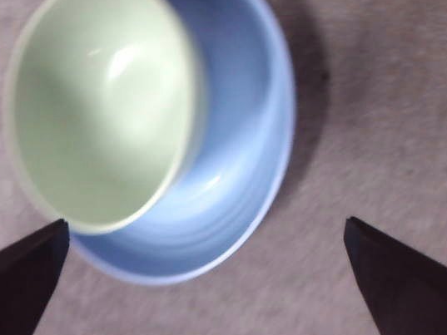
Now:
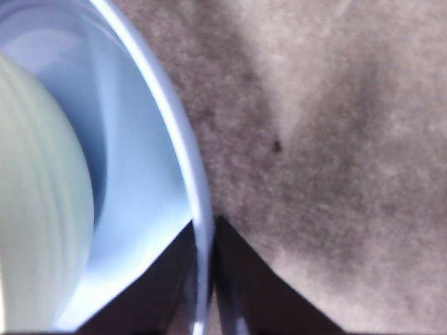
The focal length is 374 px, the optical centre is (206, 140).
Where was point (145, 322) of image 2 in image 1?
on the gripper
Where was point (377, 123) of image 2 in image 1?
[377, 55]
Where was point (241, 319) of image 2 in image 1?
on the gripper
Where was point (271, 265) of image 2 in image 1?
[314, 146]
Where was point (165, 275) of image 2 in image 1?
on the gripper
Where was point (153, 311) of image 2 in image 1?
on the gripper
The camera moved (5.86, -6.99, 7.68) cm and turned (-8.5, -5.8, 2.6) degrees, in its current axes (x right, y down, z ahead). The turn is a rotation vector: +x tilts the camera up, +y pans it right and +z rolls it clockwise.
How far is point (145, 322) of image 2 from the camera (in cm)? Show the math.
Same point in image 1: it moves with the camera, so can't triangulate
Depth: about 6.8 cm
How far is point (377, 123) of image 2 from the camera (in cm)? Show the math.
Same point in image 1: (377, 55)
Lens distortion: small
With the camera's turn undone = (377, 55) rotated by (8.5, 5.8, -2.6) degrees = (429, -22)
Shift in y = -22 - 123 = -145 px
Pixels from centre = -22 - 140 = -162 px
Depth = (focal length * move down - pixels from centre * move ahead) / shift = (374 * (-6.99) - (-162) * 7.68) / (-145) = (-2614.26 - (-1244.16)) / (-145) = -1370.1 / (-145) = 9.4 cm
